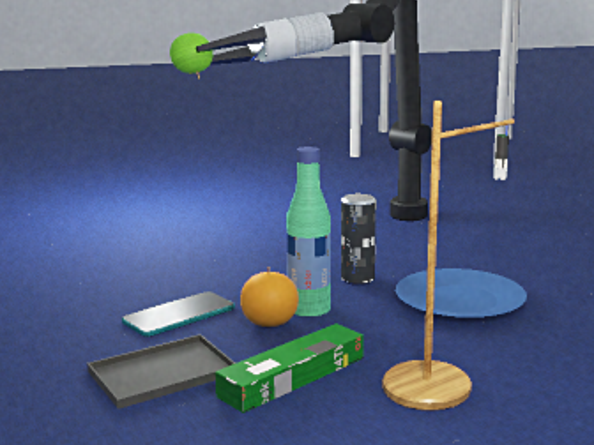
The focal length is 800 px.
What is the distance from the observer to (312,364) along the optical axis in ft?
3.039

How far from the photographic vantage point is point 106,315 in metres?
1.137

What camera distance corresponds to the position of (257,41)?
3.734 ft

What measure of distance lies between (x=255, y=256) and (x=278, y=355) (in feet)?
1.467

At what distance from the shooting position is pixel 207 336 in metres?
1.062

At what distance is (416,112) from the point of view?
4.913 feet

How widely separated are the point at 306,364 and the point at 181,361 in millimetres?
166

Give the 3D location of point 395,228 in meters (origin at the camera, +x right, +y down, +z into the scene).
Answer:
(0.186, 0.012, 1.504)

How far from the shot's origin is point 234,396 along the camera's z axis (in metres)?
0.876

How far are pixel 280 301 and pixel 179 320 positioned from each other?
0.476 ft

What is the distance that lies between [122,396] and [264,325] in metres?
0.225

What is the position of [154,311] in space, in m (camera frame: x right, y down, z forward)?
(-0.195, 0.123, 1.124)

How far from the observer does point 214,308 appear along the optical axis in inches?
44.54

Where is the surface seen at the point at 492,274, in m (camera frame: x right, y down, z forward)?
(0.302, 0.081, 1.215)

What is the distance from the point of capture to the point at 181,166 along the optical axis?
6.628ft

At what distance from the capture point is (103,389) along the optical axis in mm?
928
